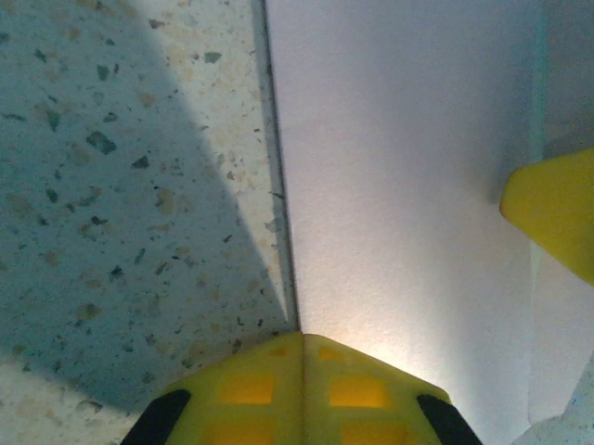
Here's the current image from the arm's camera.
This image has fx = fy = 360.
the envelope near 408,185 camera range (mm): 106
the spot at 580,123 camera range (mm): 151
the speckled desk near 122,233 camera range (mm): 70
the spot at 554,271 camera range (mm): 156
